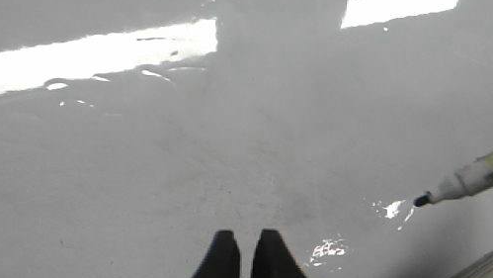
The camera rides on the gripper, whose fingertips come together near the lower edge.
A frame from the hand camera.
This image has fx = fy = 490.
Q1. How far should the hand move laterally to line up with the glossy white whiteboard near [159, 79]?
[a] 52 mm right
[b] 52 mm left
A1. [b]

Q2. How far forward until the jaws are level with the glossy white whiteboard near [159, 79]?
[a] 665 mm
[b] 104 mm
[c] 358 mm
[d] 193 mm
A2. [d]

